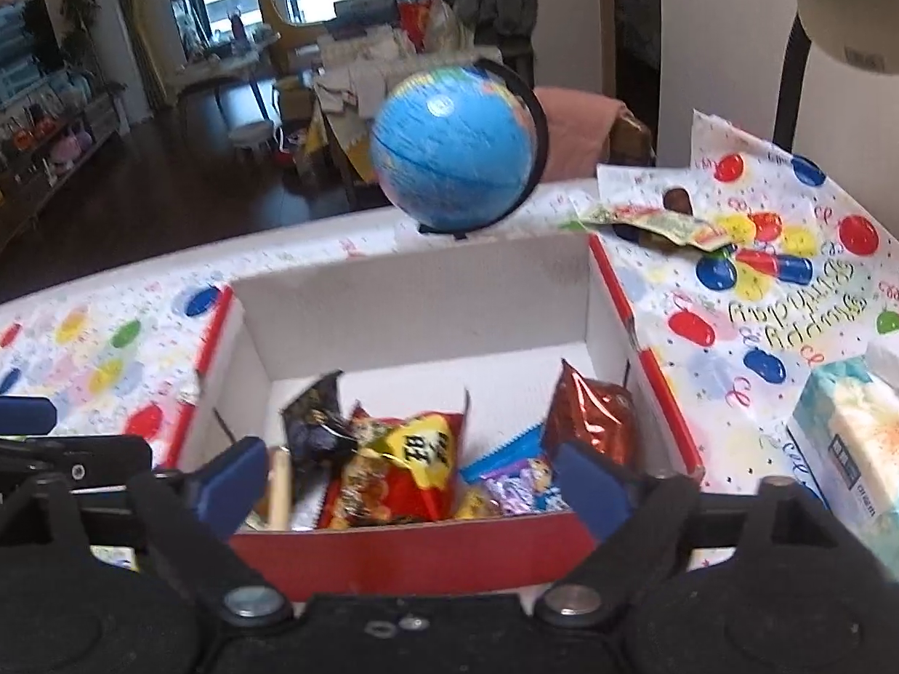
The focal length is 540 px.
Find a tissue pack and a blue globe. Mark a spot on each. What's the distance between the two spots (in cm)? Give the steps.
Tissue pack: pixel (861, 438), depth: about 24.3 cm
Blue globe: pixel (453, 139), depth: about 38.7 cm
Difference across the image: about 32.1 cm
Depth difference = 38.7 - 24.3 = 14.4 cm
Total distance = sqrt(difference across the image^2 + depth difference^2) = sqrt(32.1^2 + 14.4^2) = 35.2 cm
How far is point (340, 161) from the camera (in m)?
2.074
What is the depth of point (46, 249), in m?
2.522
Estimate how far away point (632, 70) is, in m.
3.075
